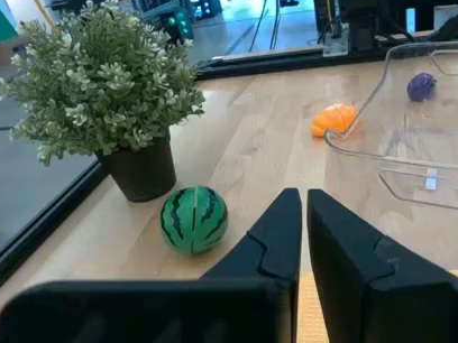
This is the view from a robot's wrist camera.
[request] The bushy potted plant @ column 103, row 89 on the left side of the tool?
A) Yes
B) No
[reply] A
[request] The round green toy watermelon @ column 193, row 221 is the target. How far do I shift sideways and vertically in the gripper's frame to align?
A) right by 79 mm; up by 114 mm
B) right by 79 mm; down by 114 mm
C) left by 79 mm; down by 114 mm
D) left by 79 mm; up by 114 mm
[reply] C
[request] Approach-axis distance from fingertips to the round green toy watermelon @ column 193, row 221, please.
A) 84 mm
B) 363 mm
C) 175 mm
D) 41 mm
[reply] C
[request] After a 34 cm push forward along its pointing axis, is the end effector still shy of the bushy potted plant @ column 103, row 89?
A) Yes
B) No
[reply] B
